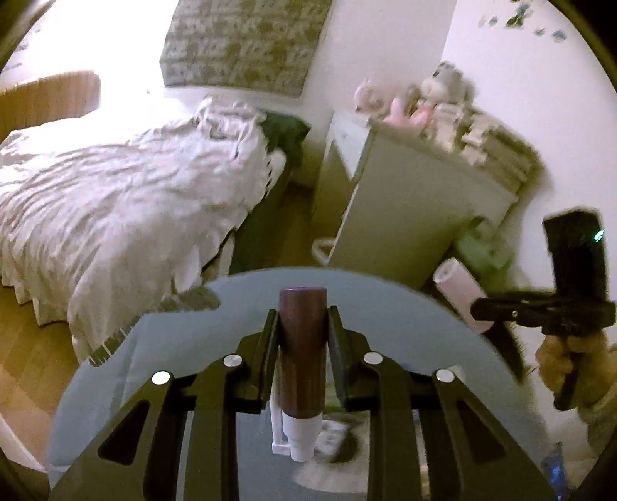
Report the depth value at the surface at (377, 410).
6.1 centimetres.
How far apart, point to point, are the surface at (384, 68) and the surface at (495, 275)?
154.4 centimetres.
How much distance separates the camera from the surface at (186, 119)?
116.1 centimetres.
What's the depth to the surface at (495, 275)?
49.3 centimetres.
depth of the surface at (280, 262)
109.6 centimetres.
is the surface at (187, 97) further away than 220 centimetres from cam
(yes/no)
No.
